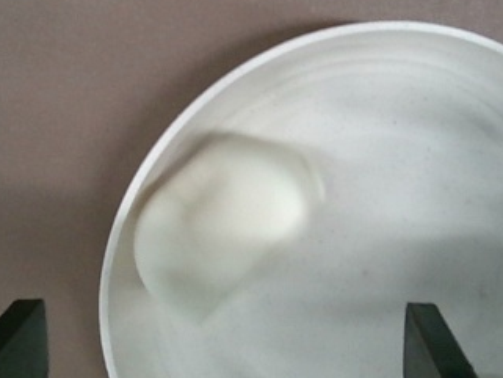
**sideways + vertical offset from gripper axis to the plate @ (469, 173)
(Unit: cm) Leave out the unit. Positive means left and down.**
-9, -3

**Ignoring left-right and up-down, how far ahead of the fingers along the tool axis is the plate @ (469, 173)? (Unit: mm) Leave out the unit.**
75

